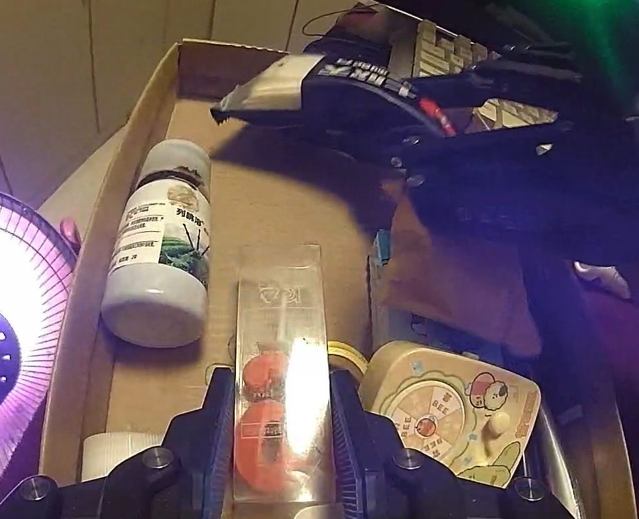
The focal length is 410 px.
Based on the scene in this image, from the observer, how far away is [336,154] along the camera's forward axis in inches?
9.08

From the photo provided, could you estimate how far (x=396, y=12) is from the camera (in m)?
0.382

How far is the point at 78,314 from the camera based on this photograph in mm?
101

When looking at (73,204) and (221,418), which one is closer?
(221,418)

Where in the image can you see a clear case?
[280,376]

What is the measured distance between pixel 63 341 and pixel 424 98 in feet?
0.578

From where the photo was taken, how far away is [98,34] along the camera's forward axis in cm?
87.9

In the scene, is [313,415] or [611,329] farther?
[611,329]

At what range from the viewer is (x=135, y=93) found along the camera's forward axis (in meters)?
1.216

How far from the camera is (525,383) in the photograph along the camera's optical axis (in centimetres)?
12.1

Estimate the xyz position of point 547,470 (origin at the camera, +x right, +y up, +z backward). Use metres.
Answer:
(0.093, -0.081, -0.128)

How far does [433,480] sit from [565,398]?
0.416 feet

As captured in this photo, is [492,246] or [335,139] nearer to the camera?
[492,246]

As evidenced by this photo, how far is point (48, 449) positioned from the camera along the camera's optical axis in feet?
0.243

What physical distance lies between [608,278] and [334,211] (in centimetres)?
20.4

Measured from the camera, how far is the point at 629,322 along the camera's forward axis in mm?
240

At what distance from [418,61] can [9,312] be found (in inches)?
22.36

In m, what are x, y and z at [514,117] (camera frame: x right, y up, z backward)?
(0.167, 0.121, -0.305)
